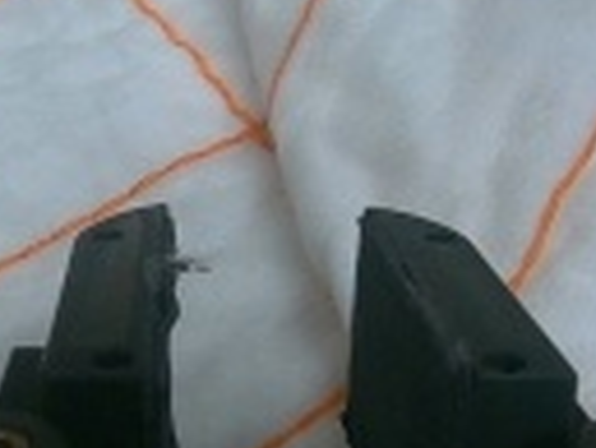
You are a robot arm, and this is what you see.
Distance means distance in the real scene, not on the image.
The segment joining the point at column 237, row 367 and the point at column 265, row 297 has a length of 1.2 centimetres.
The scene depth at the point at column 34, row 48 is 16.3 centimetres.
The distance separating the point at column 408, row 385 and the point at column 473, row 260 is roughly 1.4 centimetres.
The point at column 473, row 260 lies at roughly 9.0 centimetres from the camera.
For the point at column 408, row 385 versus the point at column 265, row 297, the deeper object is the point at column 265, row 297.
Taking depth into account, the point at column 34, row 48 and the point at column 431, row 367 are 10.9 centimetres apart.
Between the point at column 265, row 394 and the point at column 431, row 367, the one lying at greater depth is the point at column 265, row 394.
